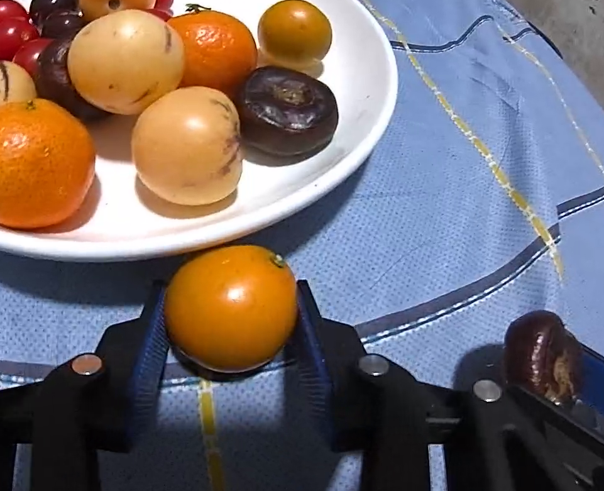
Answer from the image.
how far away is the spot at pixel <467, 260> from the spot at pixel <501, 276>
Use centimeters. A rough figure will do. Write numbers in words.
two centimetres
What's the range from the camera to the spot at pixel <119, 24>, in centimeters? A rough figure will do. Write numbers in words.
ten centimetres
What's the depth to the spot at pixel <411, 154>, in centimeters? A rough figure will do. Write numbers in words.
nineteen centimetres
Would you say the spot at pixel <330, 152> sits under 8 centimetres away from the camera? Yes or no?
no
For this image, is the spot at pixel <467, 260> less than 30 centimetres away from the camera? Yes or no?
yes
